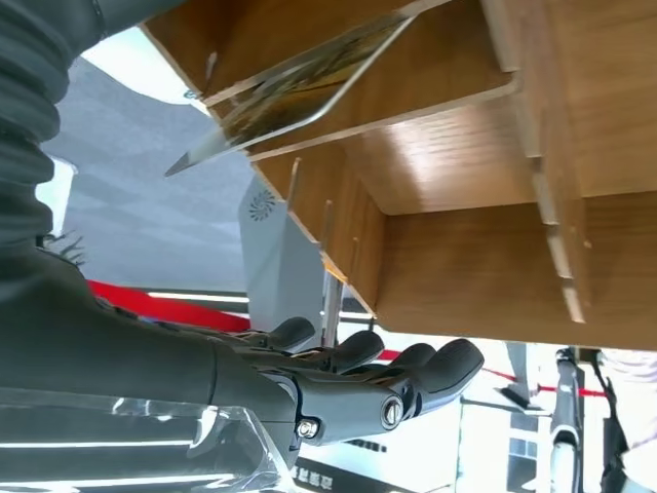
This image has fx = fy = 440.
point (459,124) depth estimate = 17.0 cm
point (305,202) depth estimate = 18.4 cm
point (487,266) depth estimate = 19.3 cm
